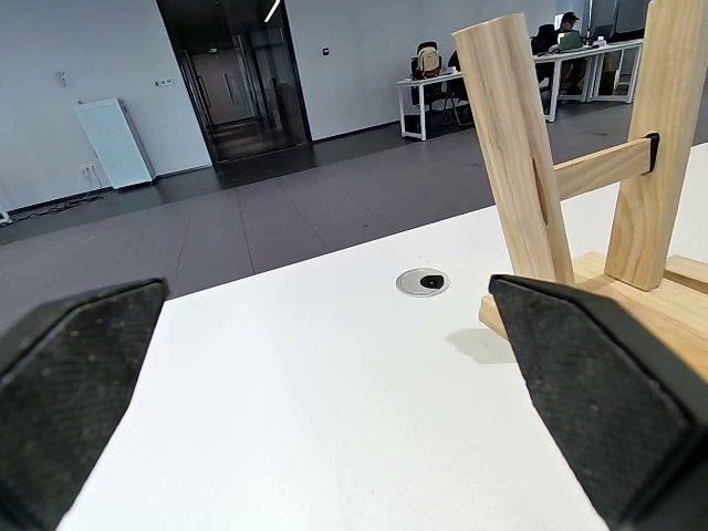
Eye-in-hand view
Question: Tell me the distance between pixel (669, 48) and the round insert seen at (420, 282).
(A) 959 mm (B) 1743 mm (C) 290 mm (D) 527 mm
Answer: (C)

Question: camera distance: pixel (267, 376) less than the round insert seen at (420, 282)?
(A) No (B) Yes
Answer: (B)

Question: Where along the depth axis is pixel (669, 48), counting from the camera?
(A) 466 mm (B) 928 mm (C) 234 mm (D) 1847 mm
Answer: (C)

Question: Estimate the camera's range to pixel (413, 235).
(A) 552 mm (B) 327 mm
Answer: (A)

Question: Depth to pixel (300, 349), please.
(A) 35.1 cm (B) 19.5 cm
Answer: (A)

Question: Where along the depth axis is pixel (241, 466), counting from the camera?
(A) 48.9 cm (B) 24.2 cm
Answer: (B)

